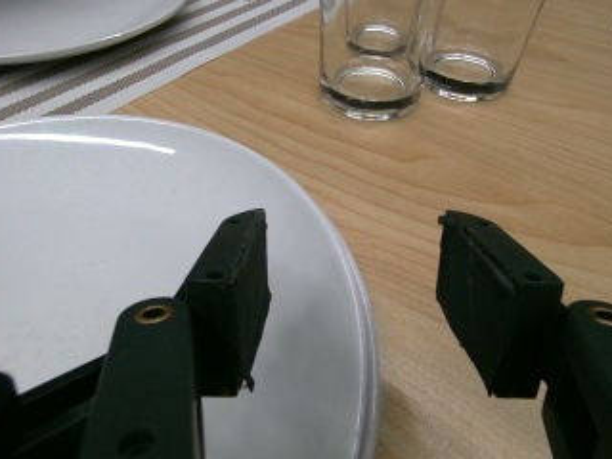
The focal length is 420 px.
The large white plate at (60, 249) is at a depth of 0.151m.
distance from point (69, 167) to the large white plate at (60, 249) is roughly 0.038m
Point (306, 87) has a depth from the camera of 0.243m.
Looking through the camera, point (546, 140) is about 0.210m away.
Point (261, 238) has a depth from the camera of 0.094m.
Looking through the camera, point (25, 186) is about 0.166m away.
